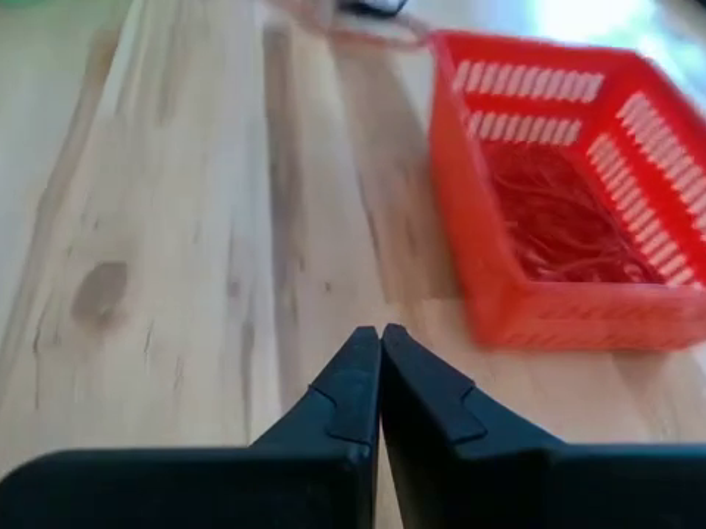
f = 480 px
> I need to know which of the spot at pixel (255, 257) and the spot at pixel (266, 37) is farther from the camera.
The spot at pixel (266, 37).
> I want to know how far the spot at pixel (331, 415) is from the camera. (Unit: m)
0.064 meters.
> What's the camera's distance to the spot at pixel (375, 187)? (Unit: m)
0.236 meters.
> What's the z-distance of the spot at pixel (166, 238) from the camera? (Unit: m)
0.198 meters.
